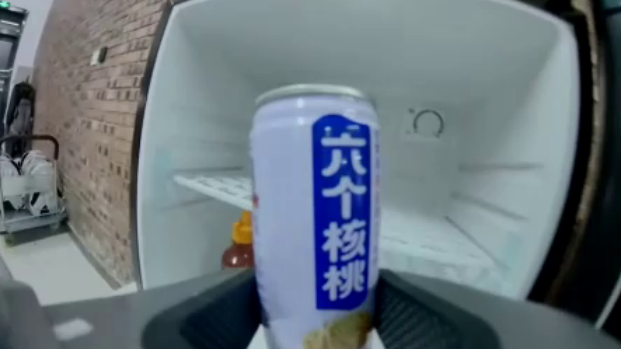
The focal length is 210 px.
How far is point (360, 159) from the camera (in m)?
0.068
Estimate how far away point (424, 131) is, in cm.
30.5
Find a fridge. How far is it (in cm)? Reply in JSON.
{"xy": [461, 77], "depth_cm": 20.5}
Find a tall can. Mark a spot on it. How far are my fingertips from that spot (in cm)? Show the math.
Where the fingertips would meet: at (303, 269), depth: about 10.7 cm
Tall can: at (316, 136), depth: about 6.3 cm
Ahead = object depth - fingertip depth = 6.3 - 10.7 = -4.4 cm
Right of the fingertips: about 0.7 cm
Down from the fingertips: about -6.3 cm
Straight-line distance = sqrt(ahead^2 + right^2 + down^2) = sqrt((-4.4)^2 + 0.7^2 + (-6.3)^2) = 7.7 cm
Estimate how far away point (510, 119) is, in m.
0.157
